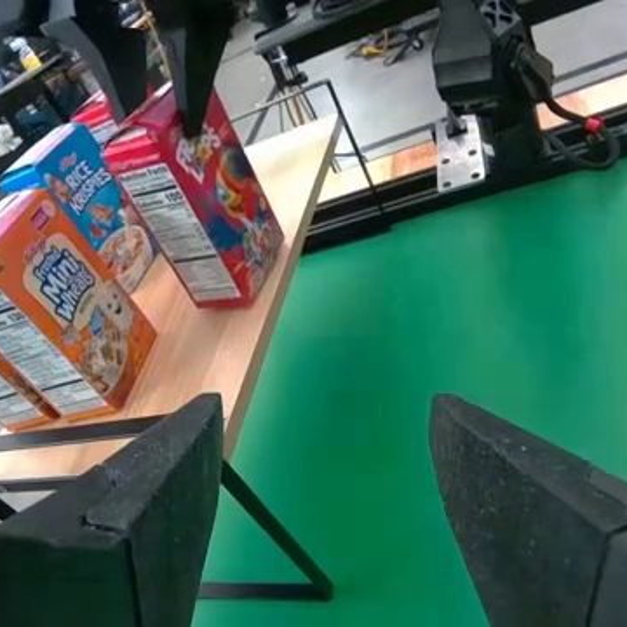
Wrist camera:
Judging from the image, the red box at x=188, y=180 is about 0.129 m long.
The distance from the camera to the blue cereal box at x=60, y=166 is 0.414 m.
